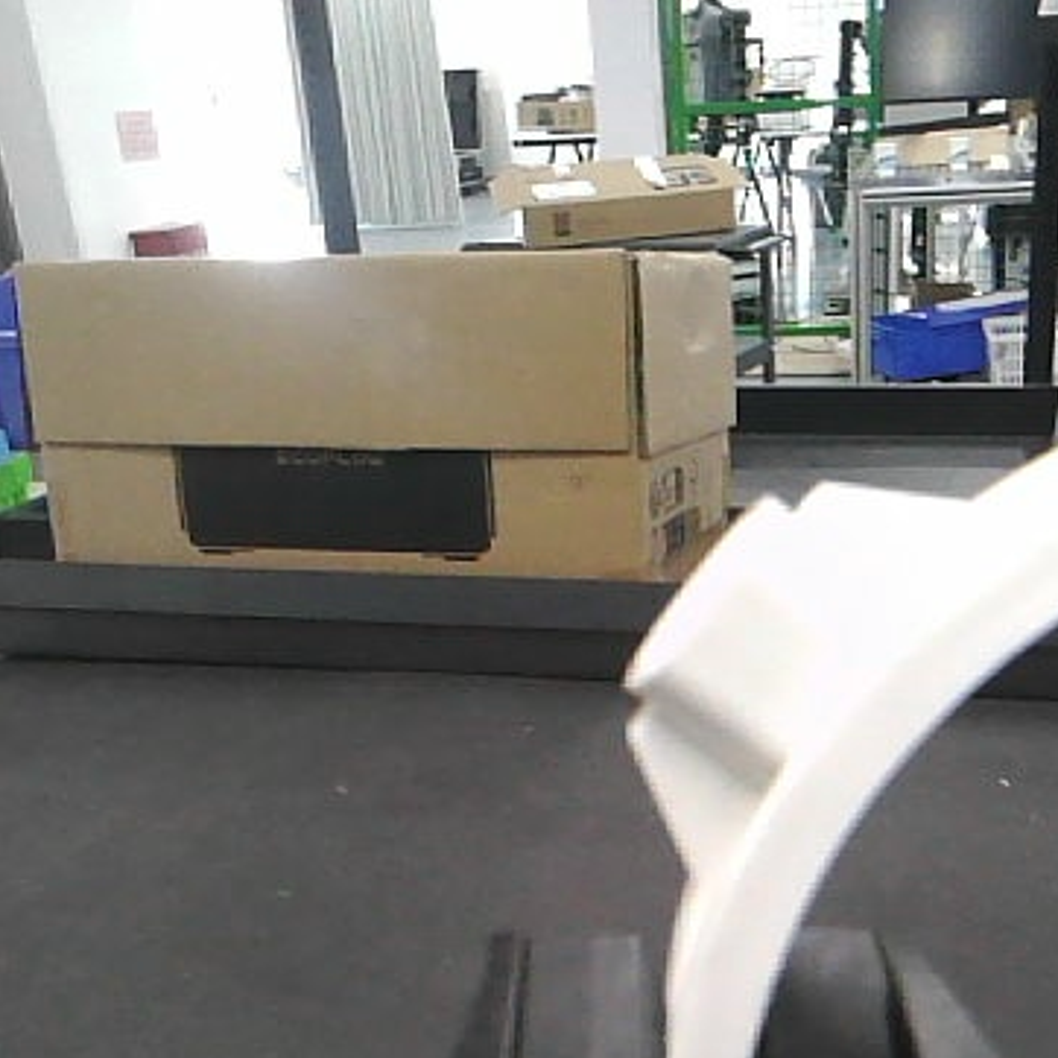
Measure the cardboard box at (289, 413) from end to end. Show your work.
Real span ≈ 51.7 cm
Edges: (36, 413), (732, 413)
Apparent span = 732 - 36 = 696 px
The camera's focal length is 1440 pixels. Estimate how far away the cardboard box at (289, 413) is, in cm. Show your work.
Depth = focal length * real span / apparent span = 1440 * 51.7 / 696 = 107.0 cm
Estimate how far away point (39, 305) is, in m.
1.040
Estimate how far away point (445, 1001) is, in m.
0.692
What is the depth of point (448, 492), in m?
1.017
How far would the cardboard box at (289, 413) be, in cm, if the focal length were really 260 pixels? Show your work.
Depth = focal length * real span / apparent span = 260 * 51.7 / 696 = 19.3 cm
